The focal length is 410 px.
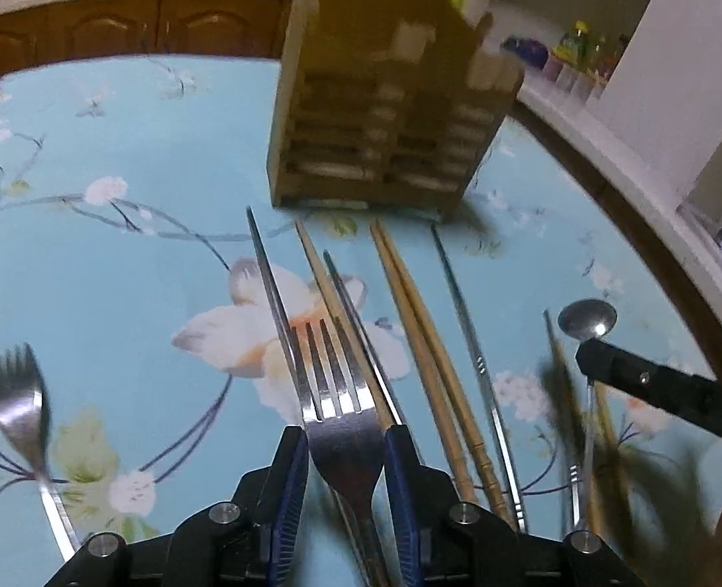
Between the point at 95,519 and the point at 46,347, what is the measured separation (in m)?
0.086

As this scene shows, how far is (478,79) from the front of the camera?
228mm

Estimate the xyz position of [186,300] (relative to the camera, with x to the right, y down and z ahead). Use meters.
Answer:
(-0.088, 0.002, 0.193)

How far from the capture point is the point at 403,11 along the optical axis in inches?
9.26

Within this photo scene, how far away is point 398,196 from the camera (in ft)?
0.953

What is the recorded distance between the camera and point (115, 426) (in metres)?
0.140

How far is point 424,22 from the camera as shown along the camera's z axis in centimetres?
24.4

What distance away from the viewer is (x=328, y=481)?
119 millimetres

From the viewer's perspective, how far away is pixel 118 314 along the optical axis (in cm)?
17.5

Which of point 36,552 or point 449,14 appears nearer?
point 36,552

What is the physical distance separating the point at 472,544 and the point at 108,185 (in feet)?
0.937

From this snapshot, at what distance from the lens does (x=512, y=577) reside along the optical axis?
56 mm

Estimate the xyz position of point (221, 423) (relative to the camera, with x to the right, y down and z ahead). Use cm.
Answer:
(-5.8, 5.4, 15.7)

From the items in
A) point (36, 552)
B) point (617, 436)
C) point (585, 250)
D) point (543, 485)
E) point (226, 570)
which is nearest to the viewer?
point (226, 570)

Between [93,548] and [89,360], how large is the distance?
0.121m

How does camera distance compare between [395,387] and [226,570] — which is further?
[395,387]

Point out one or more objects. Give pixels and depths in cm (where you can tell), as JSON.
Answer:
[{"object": "steel fork", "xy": [339, 390]}, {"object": "wooden utensil holder", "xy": [392, 99], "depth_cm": 22.8}, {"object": "blue floral tablecloth", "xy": [97, 271], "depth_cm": 18.7}]

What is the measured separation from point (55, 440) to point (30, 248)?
4.91 inches
